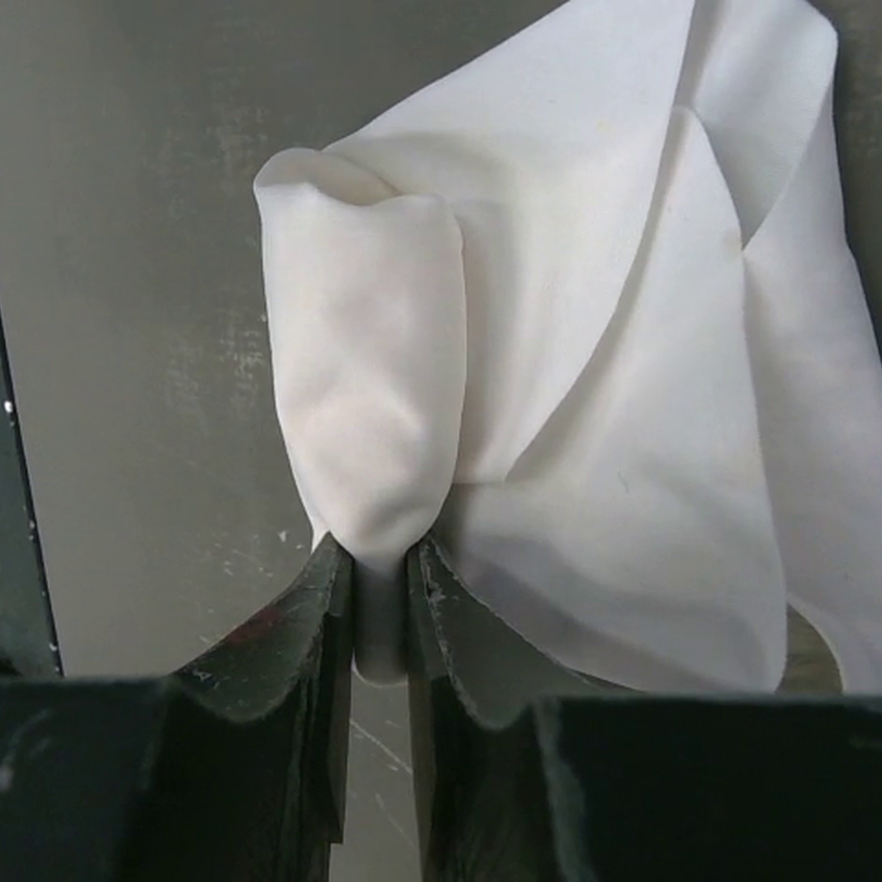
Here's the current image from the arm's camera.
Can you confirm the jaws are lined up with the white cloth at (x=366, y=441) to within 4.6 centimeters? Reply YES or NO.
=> YES.
